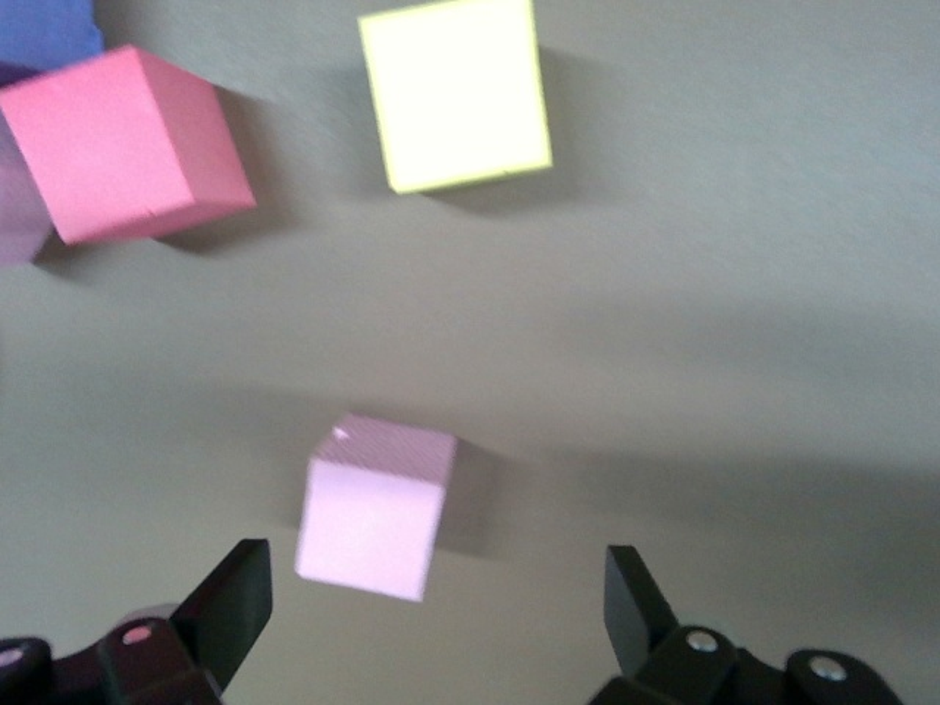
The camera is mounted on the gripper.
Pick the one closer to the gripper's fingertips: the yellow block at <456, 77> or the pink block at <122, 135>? yellow block
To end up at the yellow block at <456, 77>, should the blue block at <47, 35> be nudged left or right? right
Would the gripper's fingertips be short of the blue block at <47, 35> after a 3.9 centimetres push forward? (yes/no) Yes
